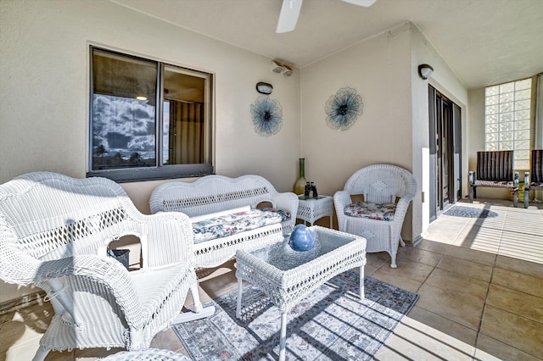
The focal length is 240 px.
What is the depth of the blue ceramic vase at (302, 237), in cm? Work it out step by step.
Edges: (301, 224), (301, 251)
Physical size ≈ 20.5 cm
Size in the image = 251 − 224 = 27 px
Distance from the camera = focal length × physical size ÷ size in the image = 240 × 20.5 ÷ 27 = 182.2 cm
